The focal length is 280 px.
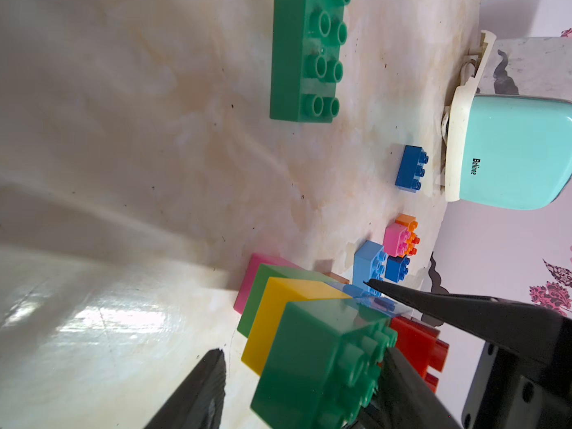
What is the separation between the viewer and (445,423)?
6.2 centimetres

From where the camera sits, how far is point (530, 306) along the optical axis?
0.110m

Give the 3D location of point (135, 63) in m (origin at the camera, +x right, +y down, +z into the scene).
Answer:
(-0.046, -0.044, 0.087)

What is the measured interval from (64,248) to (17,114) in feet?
0.118

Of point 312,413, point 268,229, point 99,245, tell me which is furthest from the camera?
point 268,229

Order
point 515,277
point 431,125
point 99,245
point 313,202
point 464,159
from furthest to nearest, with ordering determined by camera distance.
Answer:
point 515,277
point 464,159
point 431,125
point 313,202
point 99,245

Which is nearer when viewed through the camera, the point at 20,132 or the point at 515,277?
the point at 20,132

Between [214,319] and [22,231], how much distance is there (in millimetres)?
87

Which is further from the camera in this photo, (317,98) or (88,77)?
(317,98)

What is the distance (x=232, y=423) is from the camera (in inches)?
7.10

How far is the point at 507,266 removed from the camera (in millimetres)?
680

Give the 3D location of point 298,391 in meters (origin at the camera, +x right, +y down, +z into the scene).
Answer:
(0.004, 0.045, 0.075)

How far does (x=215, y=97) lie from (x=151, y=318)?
87 mm

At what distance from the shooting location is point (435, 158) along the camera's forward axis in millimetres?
468

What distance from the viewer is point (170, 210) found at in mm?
109

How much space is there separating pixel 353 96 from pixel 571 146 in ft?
1.300

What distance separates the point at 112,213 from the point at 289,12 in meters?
0.104

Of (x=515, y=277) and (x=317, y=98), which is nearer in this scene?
(x=317, y=98)

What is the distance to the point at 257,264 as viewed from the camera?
0.151m

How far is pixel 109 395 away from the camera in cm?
10.9

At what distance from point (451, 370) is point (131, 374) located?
0.817m

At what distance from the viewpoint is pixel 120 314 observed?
104 mm

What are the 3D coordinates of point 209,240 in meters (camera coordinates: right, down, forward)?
(-0.034, 0.011, 0.127)
